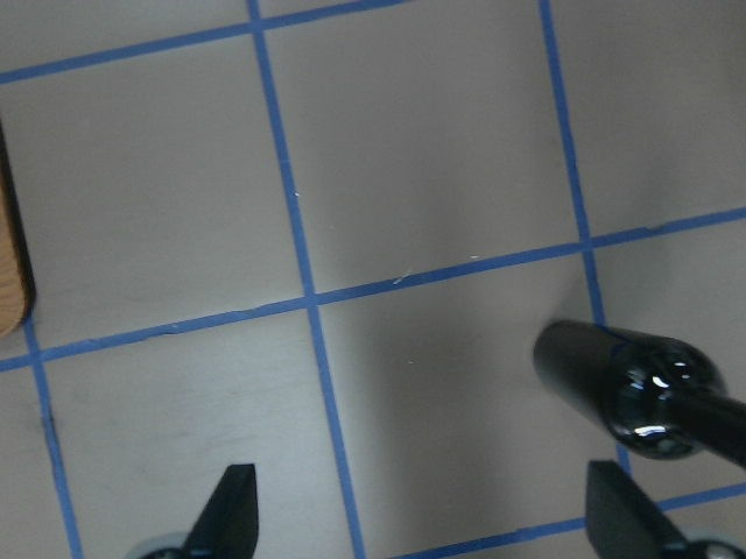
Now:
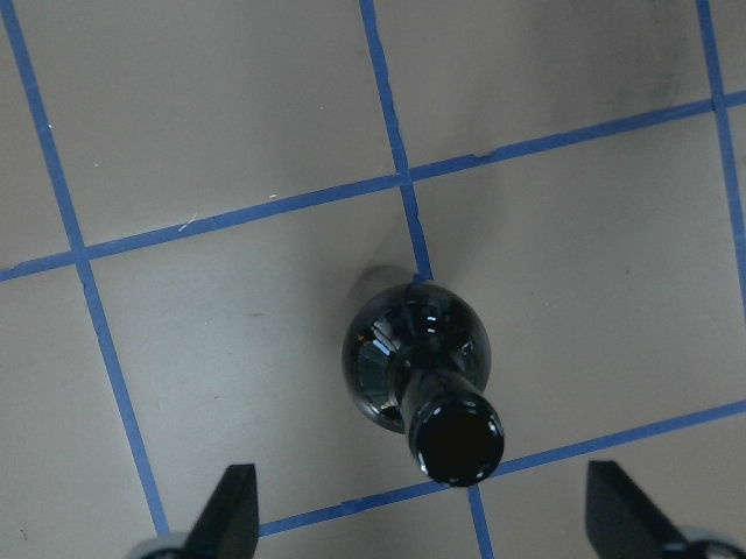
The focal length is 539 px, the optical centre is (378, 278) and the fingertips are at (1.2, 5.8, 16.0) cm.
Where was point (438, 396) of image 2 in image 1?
out of view
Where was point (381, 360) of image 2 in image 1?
[642, 398]
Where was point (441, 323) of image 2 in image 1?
[690, 367]
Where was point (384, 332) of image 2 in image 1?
[640, 377]
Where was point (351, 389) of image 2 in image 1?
[596, 417]
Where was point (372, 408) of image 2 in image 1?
[625, 430]
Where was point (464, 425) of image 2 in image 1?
out of view
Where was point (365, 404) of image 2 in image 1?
[618, 428]
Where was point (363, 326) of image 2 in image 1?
[614, 373]
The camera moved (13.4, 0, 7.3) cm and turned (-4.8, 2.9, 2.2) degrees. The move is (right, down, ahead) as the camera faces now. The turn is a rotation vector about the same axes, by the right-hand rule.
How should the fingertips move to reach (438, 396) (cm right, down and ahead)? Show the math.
Same point in image 1: out of view, so can't triangulate
Estimated depth ≈ 17.5 cm
Right of the camera = (x - centre x) · depth / focal length = (438 - 378) · 17.5 / 539 = 1.9 cm
Down from the camera = (y - centre y) · depth / focal length = (396 - 278) · 17.5 / 539 = 3.8 cm
From the fingertips = (right, down, depth) - fingertips = (1.9, 3.8, 17.5) - (1.2, 5.8, 16.0) = (0.7, -2.0, 1.5) cm
Between the fingers? no
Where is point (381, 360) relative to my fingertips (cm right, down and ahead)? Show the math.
Same point in image 1: (642, 398)
Lens distortion: small
With the camera's turn undone = (642, 398) rotated by (4.8, -2.9, -2.2) degrees = (609, 340)
Parallax in x = 609 - 381 = 228 px
Pixels from centre = 609 - 378 = 231 px
Depth = (focal length · move right - pixels from centre · move ahead) / parallax = (539 · 13.4 - 231 · 7.3) / 228 = (7222.6 - 1686.3) / 228 = 5536.3 / 228 = 24.3 cm
Right of the camera = (x - centre x) · depth / focal length = (381 - 378) · 24.3 / 539 = 0.1 cm
Down from the camera = (y - centre y) · depth / focal length = (360 - 278) · 24.3 / 539 = 3.7 cm
From the fingertips = (right, down, depth) - fingertips = (0.1, 3.7, 24.3) - (1.2, 5.8, 16.0) = (-1.1, -2.1, 8.3) cm
Between the fingers? no
